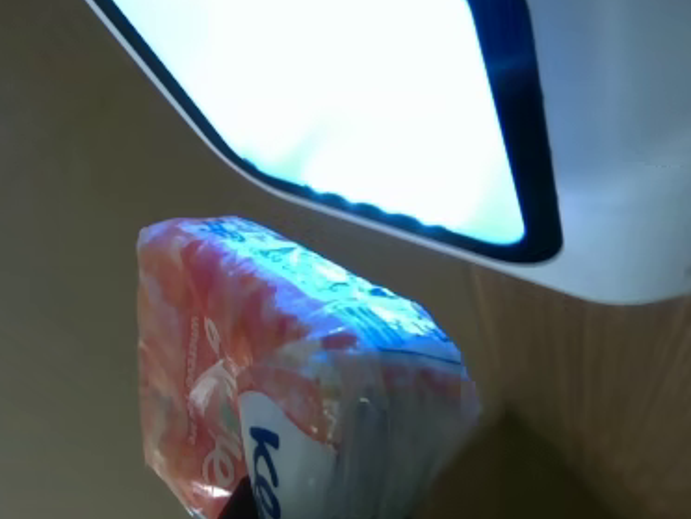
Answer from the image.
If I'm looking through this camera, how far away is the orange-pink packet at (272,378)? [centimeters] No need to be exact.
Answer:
7cm
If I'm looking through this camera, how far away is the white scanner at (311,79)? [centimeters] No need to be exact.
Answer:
10cm
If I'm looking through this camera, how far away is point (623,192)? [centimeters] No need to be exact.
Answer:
9cm
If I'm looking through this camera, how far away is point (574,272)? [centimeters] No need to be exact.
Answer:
11cm
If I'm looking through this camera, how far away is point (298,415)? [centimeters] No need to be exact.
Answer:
7cm
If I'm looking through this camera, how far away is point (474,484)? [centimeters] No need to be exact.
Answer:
87cm
